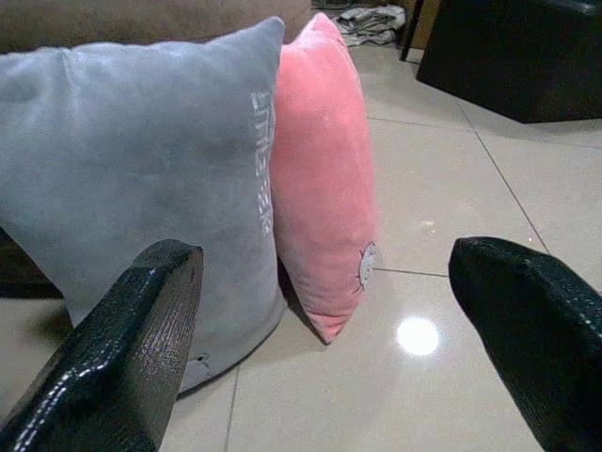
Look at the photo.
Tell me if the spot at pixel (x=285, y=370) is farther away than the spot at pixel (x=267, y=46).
yes
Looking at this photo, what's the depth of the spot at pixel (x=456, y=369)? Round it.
0.53 m
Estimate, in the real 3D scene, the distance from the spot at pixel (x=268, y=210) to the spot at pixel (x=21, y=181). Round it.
0.21 m
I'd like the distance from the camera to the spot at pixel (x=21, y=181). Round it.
0.24 m
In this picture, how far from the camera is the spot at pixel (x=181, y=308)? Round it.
0.09 m
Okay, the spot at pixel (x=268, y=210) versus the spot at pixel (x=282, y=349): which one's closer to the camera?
the spot at pixel (x=268, y=210)
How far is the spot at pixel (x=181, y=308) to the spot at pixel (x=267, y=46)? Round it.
0.29 m
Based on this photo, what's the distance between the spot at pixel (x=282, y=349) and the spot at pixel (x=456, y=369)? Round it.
0.24 m
